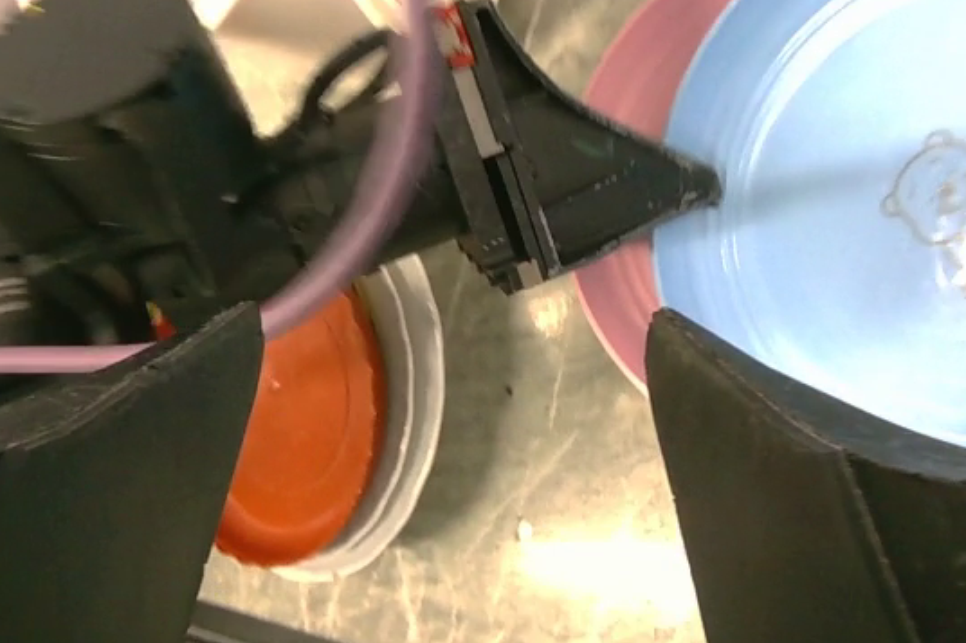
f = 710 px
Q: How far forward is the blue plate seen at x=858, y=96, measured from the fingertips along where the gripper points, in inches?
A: 4.5in.
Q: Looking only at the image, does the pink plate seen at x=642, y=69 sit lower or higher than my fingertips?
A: Higher.
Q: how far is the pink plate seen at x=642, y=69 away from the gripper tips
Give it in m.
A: 0.203m.
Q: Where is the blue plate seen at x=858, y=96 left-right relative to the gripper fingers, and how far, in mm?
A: 138mm to the right.
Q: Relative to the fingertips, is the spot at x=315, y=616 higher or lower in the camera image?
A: Lower.
